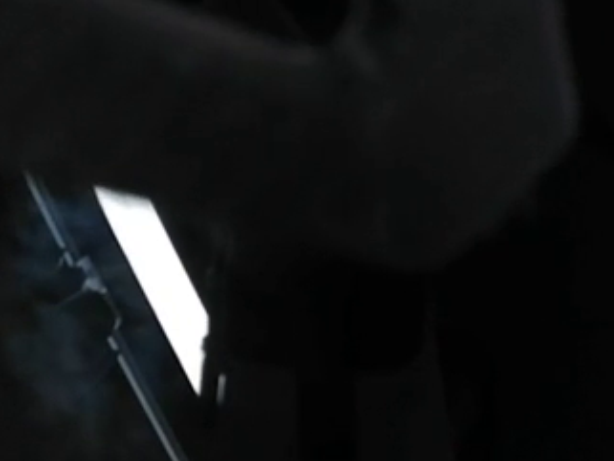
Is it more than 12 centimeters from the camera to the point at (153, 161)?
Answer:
no
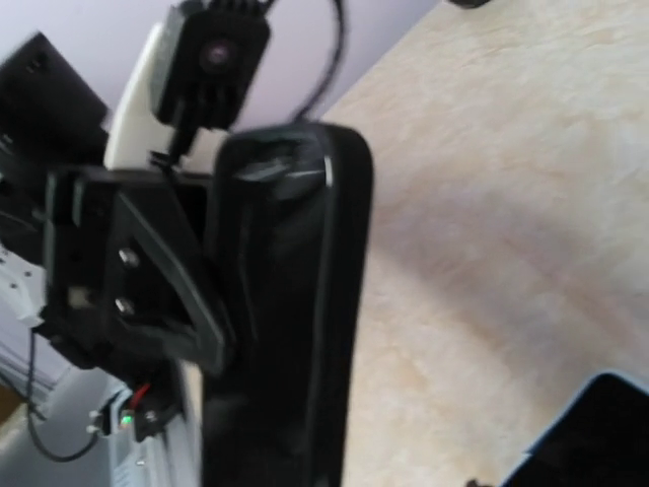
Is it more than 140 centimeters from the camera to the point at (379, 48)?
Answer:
no
